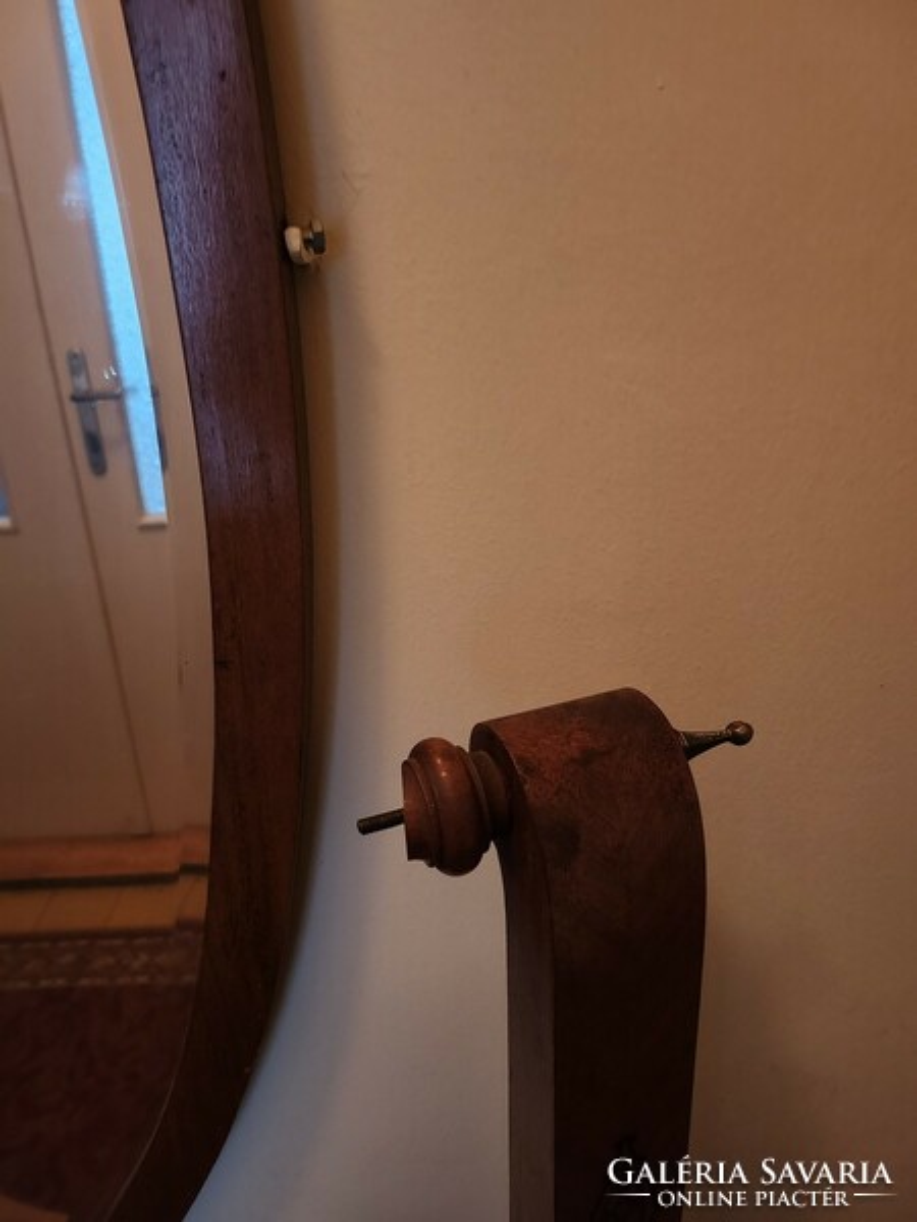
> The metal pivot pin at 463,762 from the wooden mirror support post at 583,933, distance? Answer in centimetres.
5.5cm.
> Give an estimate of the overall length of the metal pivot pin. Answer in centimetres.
12.1cm.
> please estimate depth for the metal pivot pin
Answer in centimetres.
22.7cm.
